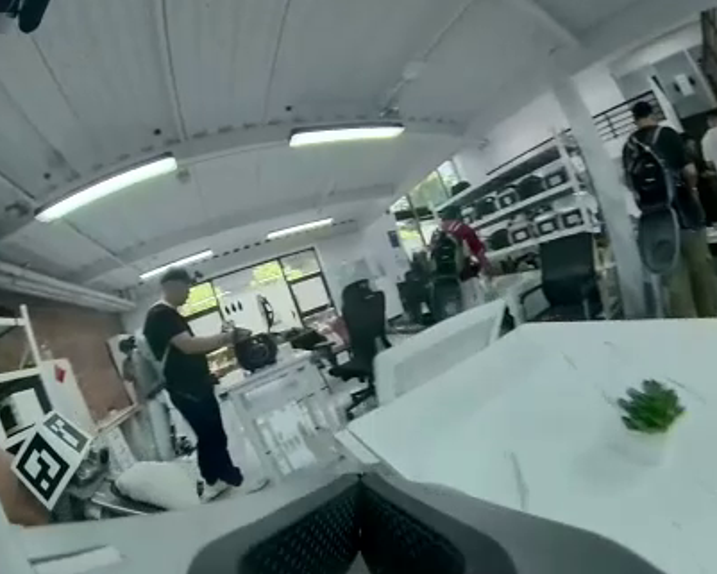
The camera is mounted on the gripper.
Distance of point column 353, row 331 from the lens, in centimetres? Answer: 214.6 cm.
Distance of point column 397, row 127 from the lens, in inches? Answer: 107.1 in.
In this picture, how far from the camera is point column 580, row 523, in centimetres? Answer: 14.4 cm.
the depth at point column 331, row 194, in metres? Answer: 4.784 m.
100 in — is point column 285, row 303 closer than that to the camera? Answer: No.
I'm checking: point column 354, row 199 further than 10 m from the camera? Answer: No.
